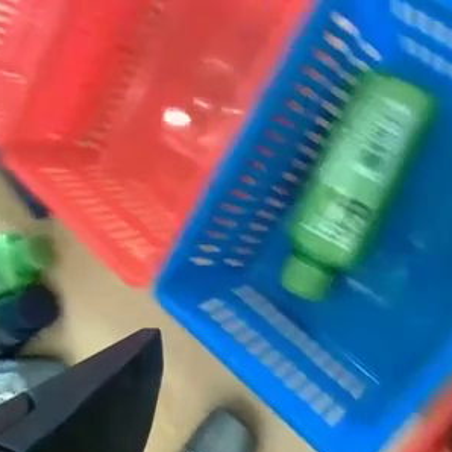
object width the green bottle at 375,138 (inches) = 1.3
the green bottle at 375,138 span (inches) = 3.8
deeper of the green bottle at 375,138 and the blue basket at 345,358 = blue basket
